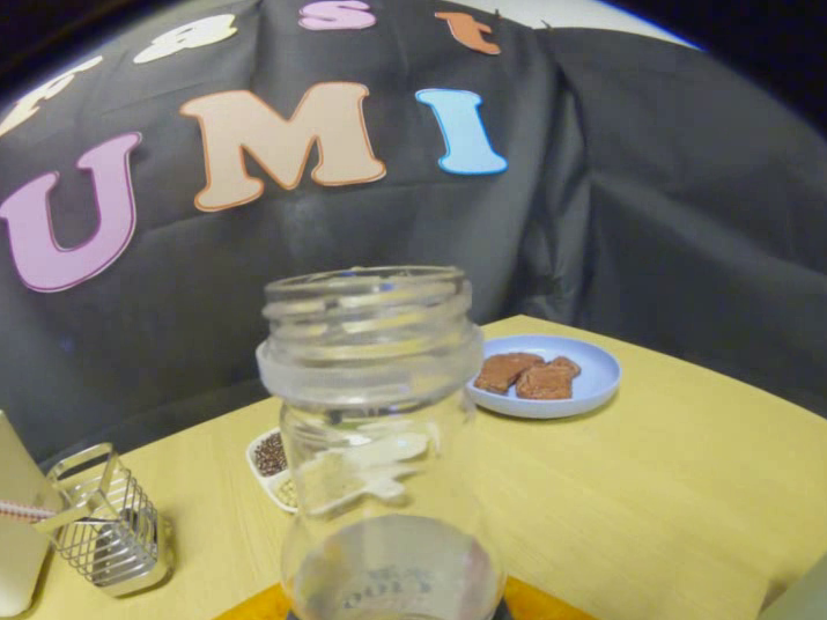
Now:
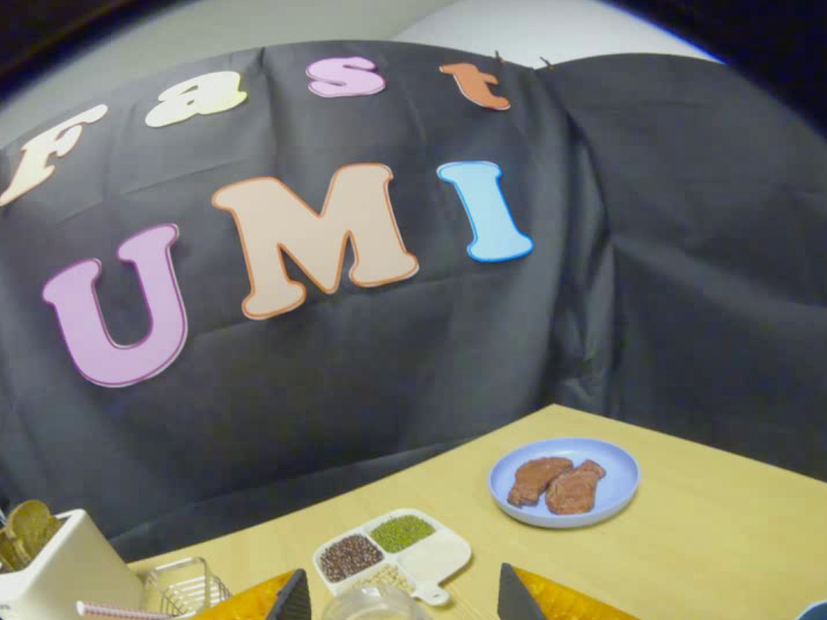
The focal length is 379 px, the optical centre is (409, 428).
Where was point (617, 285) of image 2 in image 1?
[591, 215]
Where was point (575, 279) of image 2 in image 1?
[548, 203]
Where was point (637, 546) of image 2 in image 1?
[623, 444]
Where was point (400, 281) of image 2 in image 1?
[365, 183]
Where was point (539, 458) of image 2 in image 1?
[507, 353]
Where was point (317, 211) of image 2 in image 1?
[286, 117]
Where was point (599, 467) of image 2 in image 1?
[574, 364]
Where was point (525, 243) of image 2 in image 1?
[499, 162]
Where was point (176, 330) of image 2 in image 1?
[123, 228]
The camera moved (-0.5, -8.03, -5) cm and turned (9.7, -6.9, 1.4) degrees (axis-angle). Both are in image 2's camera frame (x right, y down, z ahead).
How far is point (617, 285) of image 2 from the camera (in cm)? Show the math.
Match in image 1: (591, 215)
Lens distortion: too large to triangulate
Depth by eye ≈ 87.9 cm
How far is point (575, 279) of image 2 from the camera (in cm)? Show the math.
Match in image 1: (548, 203)
Lens distortion: too large to triangulate
Depth by eye ≈ 83.1 cm
